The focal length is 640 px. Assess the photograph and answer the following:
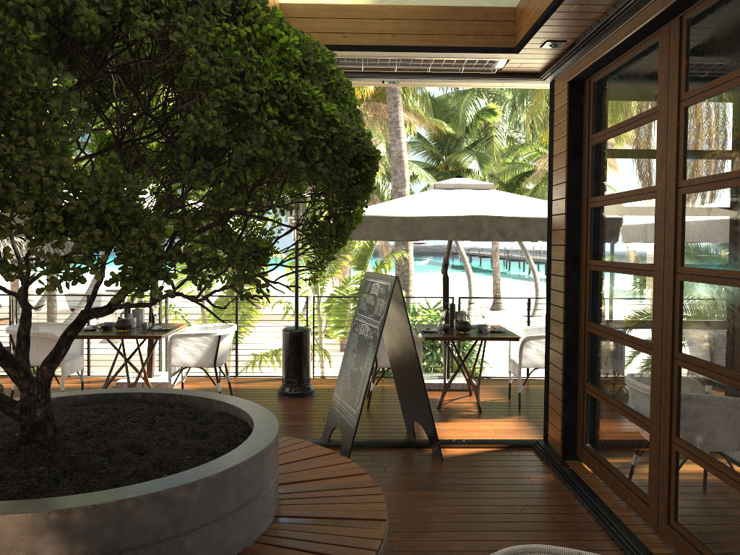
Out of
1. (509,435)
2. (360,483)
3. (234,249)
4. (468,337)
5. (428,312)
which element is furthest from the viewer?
(428,312)

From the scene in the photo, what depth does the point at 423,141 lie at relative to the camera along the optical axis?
34.7 metres

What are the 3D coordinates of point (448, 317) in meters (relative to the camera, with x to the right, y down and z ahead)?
(0.91, 0.60, 7.40)

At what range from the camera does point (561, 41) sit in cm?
422

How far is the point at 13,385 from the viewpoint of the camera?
6.22 m

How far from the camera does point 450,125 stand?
3333 cm

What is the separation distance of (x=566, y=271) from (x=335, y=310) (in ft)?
29.8

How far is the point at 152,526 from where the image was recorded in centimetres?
201

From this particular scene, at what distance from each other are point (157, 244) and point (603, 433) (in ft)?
12.2

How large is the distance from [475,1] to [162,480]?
12.7 ft

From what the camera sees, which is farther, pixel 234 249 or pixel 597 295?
pixel 597 295

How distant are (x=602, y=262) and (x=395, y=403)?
289cm

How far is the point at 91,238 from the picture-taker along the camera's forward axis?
150 cm

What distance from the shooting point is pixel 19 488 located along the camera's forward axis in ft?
6.87

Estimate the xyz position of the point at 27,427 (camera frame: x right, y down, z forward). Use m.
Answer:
(-1.33, 0.63, 2.49)

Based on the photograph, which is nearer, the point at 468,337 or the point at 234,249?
the point at 234,249

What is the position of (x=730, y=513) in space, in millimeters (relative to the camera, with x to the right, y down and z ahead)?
(1635, 1124, 2903)

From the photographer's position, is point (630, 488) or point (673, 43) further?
point (630, 488)

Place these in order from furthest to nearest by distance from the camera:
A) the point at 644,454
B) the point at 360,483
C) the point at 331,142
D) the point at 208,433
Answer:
the point at 644,454 > the point at 360,483 > the point at 208,433 > the point at 331,142

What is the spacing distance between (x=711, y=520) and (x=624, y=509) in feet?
3.12

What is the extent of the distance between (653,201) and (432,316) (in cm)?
866

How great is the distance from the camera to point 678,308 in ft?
11.0

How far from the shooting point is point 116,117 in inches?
103
